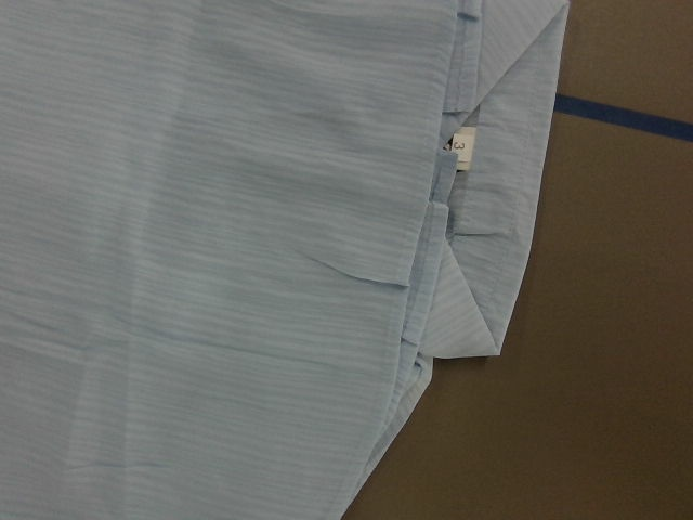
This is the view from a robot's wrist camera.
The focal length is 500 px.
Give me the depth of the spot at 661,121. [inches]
Around 11.0 in

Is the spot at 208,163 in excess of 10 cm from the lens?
Yep

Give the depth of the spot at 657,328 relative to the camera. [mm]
Around 280 mm

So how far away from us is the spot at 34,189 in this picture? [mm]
Around 295 mm

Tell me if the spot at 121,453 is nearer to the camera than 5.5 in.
Nope

